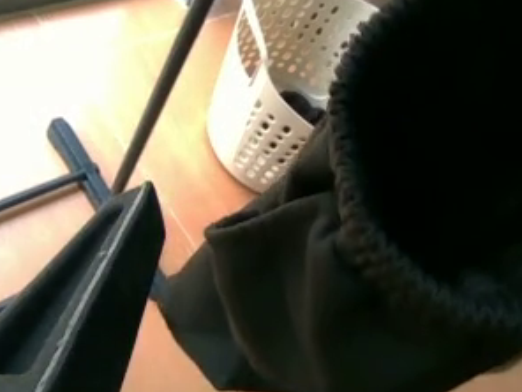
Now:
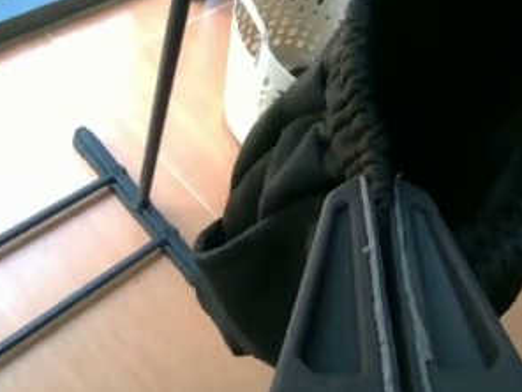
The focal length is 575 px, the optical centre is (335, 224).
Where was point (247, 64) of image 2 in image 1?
[241, 83]
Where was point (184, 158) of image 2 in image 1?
[160, 166]
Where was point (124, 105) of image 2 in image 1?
[105, 101]
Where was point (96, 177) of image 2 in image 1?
[66, 171]
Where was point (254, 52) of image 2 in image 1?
[251, 73]
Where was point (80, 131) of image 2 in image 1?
[56, 122]
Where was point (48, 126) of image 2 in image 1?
[21, 112]
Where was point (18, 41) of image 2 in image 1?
[5, 19]
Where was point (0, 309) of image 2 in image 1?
out of view
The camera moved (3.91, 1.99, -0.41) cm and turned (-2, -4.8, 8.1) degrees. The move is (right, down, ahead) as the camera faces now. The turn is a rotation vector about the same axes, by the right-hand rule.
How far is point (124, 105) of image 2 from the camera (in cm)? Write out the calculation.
Match in image 1: (105, 101)
Lens distortion: small
Without the rotation = (105, 101) rotated by (2, 4.8, -8.1) degrees = (142, 114)
Parallax in x = 142 - 124 = 18 px
Pixels from centre = 142 - 335 = -193 px
Depth = (focal length · move right - pixels from centre · move ahead) / parallax = (575 · 3.91 - (-193) · (-0.41)) / 18 = (2248.25 - 79.13) / 18 = 2169.12 / 18 = 120.5 cm
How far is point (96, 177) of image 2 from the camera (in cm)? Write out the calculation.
Match in image 1: (66, 171)
Lens distortion: small
Without the rotation = (66, 171) rotated by (2, 4.8, -8.1) degrees = (116, 187)
Parallax in x = 116 - 96 = 20 px
Pixels from centre = 116 - 335 = -219 px
Depth = (focal length · move right - pixels from centre · move ahead) / parallax = (575 · 3.91 - (-219) · (-0.41)) / 20 = (2248.25 - 89.79) / 20 = 2158.46 / 20 = 107.9 cm
